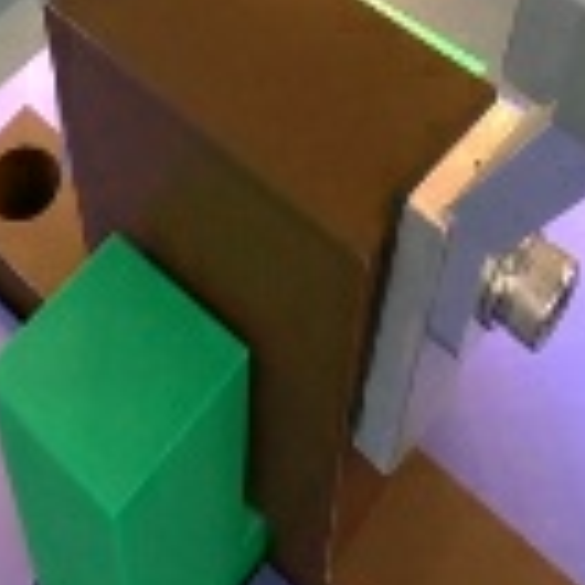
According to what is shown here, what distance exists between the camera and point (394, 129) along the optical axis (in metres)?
0.127

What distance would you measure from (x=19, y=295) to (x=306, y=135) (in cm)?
10.9

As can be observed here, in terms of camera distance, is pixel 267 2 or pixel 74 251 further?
pixel 74 251

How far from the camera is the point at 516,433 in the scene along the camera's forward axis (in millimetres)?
199

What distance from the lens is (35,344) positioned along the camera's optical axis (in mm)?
132

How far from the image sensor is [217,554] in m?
0.155

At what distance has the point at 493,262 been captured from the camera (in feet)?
0.381

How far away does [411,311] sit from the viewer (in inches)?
4.83

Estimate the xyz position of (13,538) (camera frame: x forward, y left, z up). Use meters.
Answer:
(0.174, 0.058, -0.038)

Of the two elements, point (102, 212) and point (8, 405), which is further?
point (102, 212)

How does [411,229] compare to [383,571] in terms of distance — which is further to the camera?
[383,571]

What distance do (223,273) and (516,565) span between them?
0.081 m

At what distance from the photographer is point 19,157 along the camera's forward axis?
22.6 cm

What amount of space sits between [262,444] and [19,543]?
0.058 meters

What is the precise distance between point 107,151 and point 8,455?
4.2cm

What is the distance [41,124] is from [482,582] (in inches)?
5.61

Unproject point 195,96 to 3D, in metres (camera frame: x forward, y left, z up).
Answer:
(0.129, 0.014, 0.021)

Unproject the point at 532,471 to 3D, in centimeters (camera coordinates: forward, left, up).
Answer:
(19.3, -5.2, -3.0)

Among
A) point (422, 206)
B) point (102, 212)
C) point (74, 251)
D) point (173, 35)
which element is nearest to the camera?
point (422, 206)

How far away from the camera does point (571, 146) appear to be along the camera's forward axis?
10.3 centimetres

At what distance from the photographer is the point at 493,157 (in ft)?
0.366

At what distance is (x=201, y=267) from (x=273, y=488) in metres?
0.037

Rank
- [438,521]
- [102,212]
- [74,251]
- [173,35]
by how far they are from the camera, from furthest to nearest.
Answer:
[74,251] → [438,521] → [102,212] → [173,35]
